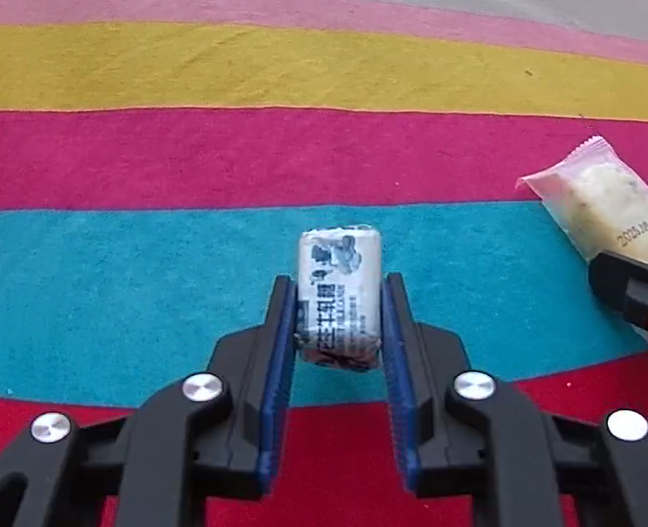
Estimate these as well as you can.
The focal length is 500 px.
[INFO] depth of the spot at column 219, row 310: 0.14m
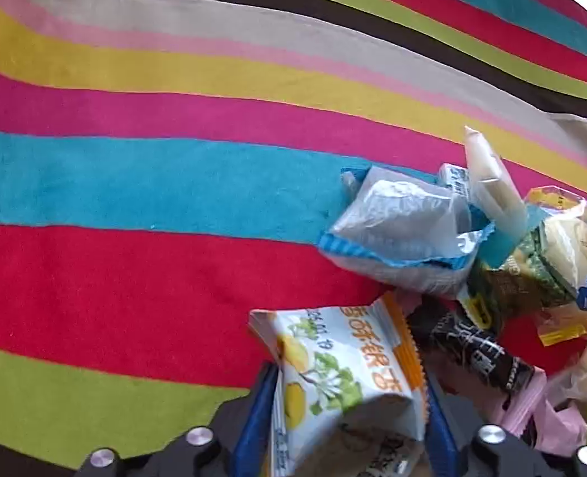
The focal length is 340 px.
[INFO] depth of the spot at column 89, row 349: 0.12m
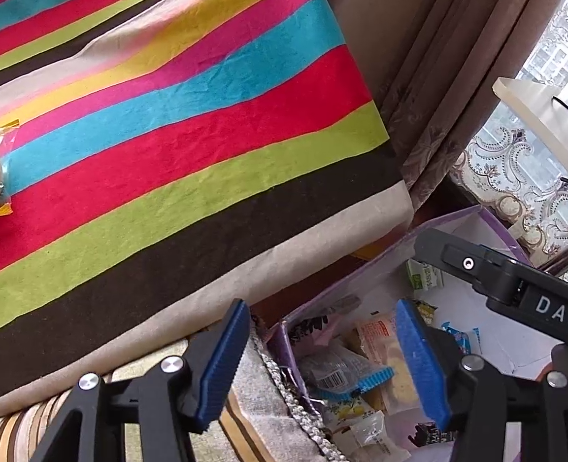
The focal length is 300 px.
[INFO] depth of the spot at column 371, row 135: 0.28m
